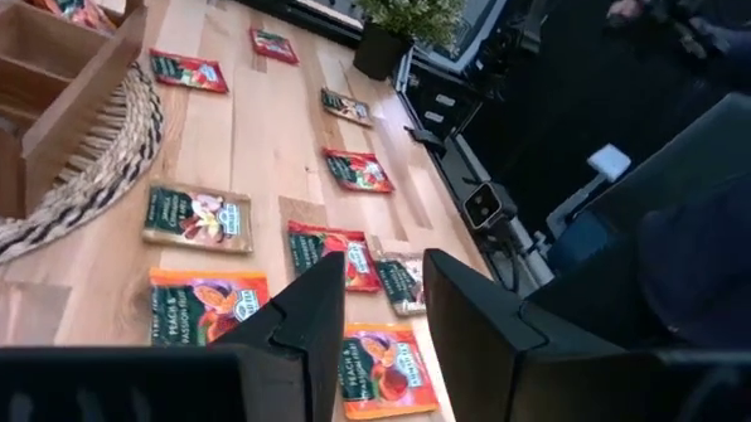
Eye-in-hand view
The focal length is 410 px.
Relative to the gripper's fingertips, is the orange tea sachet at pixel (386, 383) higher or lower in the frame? lower
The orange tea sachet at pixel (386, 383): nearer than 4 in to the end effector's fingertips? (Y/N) N
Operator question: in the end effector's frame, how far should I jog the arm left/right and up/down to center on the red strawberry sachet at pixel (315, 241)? 1.6 in left, then 3.7 in down
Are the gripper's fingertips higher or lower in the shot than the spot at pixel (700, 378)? higher
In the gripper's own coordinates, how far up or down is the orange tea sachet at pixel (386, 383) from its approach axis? 6.1 in down
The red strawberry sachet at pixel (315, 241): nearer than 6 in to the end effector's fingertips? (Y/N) N
